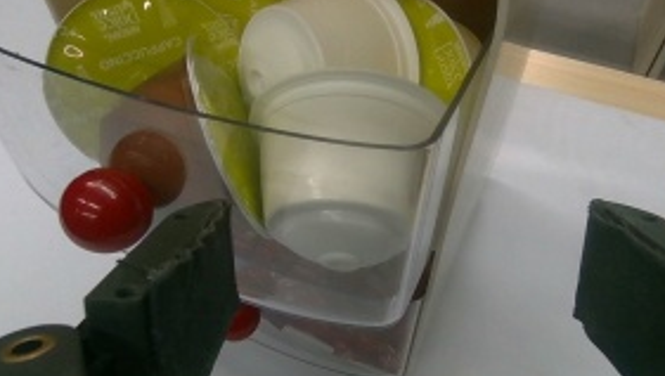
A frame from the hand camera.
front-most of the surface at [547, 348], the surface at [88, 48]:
surface at [88, 48]
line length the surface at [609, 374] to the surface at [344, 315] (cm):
16.0
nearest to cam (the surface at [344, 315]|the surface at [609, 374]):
surface at [344, 315]
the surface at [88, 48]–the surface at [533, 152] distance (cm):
27.0
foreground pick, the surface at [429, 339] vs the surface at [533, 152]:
surface at [429, 339]
